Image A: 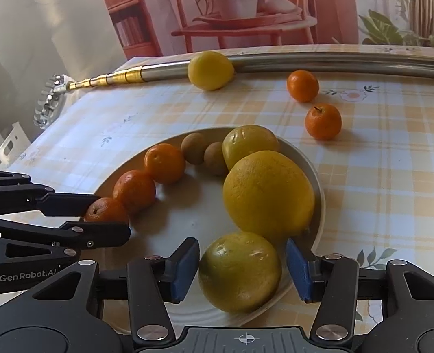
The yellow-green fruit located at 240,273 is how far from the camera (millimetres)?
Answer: Around 129 mm
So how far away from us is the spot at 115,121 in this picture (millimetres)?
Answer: Around 432 mm
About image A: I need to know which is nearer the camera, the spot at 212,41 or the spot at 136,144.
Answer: The spot at 136,144
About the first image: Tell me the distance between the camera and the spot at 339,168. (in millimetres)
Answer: Around 242 mm
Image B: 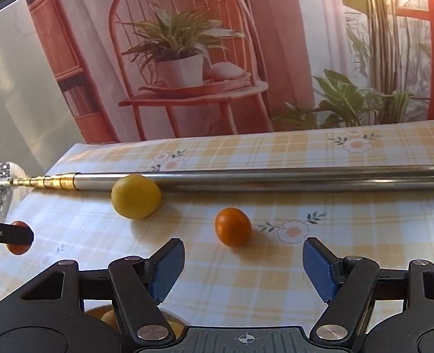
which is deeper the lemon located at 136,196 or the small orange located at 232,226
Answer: The lemon
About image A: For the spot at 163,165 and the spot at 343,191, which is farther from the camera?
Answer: The spot at 163,165
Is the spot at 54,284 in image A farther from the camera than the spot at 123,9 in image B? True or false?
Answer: False
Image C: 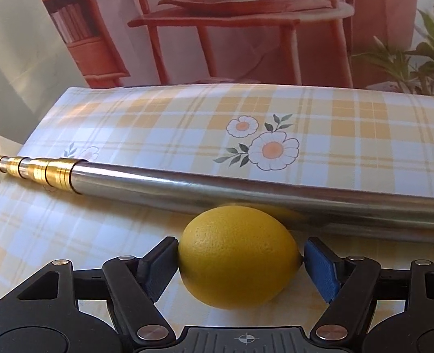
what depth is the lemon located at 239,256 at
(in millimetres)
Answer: Around 118 mm
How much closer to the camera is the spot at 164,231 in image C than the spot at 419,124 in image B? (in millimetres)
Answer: 159 mm
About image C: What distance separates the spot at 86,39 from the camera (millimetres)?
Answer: Around 673 mm
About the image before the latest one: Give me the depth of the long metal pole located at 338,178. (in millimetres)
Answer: Around 301 mm
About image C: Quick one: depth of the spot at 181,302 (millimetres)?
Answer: Around 176 mm
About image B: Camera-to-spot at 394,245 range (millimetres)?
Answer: Around 239 mm
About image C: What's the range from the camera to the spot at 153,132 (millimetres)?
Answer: Around 282 mm
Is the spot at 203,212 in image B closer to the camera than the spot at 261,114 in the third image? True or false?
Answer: False
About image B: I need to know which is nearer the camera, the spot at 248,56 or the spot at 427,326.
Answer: The spot at 427,326
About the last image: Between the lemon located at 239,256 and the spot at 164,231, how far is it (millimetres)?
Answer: Around 104 mm
